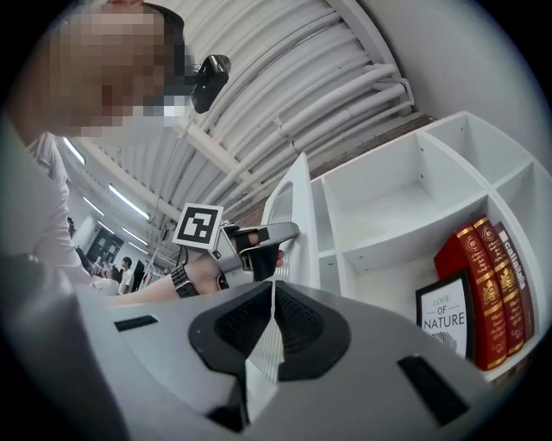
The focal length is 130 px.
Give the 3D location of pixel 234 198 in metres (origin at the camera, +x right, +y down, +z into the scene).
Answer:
(-0.494, -0.249, 1.472)

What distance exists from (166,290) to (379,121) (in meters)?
1.426

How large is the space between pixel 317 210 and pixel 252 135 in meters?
1.158

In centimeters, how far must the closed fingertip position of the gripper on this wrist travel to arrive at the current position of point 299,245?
11.1

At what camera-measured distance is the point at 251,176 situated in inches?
48.33

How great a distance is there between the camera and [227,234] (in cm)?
17.7

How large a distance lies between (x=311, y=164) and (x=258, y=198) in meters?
0.690

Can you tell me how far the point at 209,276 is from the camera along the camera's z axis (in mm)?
165

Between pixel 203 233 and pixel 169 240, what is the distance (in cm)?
433.8

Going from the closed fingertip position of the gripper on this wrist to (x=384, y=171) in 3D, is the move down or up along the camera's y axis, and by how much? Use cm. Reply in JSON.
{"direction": "up", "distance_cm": 23.9}

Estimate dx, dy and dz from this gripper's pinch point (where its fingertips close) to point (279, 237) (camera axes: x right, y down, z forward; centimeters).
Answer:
(1.1, -2.6, 9.3)

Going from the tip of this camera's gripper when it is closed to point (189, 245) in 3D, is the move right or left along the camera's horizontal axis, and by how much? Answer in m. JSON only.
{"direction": "left", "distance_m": 0.109}

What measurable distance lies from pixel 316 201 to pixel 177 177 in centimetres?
223.9

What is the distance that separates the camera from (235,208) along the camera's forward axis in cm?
161.4

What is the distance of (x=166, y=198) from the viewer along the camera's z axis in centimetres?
220.5

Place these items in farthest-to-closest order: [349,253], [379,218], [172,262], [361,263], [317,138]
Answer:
[172,262]
[317,138]
[379,218]
[361,263]
[349,253]

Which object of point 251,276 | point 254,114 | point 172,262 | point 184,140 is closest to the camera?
point 251,276

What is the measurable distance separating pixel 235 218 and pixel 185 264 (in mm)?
1614

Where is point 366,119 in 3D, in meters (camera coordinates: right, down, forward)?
(0.666, -0.740, 0.698)

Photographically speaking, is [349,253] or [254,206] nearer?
[349,253]

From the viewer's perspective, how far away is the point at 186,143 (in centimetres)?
131.9

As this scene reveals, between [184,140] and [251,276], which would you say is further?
[184,140]

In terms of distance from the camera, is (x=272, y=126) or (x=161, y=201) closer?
(x=272, y=126)

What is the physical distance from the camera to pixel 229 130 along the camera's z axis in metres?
1.209

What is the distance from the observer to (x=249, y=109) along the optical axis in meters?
1.040

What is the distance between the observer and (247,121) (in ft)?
3.733

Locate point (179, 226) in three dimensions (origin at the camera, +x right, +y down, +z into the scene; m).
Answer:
(-0.139, 0.009, 0.163)
